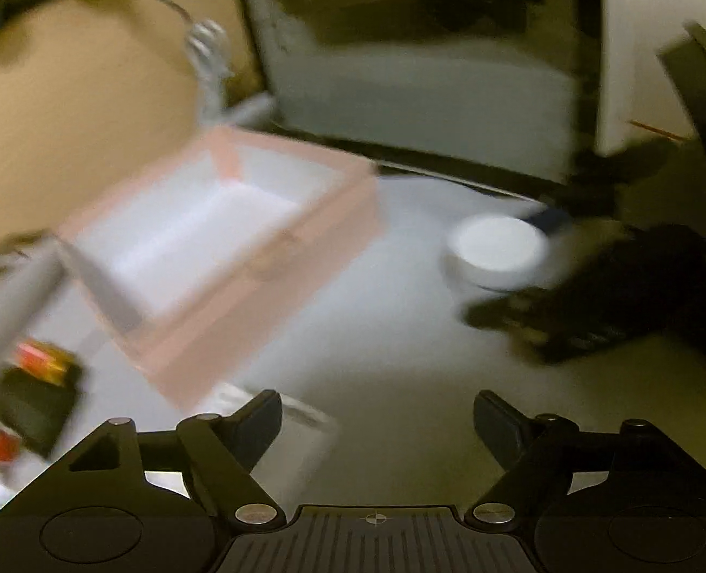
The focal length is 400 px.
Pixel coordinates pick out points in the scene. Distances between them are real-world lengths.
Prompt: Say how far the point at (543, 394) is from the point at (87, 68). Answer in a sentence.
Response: A straight line from the point at (543, 394) to the point at (87, 68) would be 50.6cm long.

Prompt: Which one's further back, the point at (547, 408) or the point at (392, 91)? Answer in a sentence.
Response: Between the point at (547, 408) and the point at (392, 91), the more distant from the lens is the point at (392, 91).

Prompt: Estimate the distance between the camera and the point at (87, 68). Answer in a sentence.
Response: The point at (87, 68) has a depth from the camera of 32.5cm.

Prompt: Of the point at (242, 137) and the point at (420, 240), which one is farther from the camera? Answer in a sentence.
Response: As for the point at (420, 240) and the point at (242, 137), the farther away is the point at (242, 137).

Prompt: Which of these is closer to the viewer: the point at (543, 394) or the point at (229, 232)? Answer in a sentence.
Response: Weighing the point at (543, 394) against the point at (229, 232) for camera distance, the nearer is the point at (543, 394).

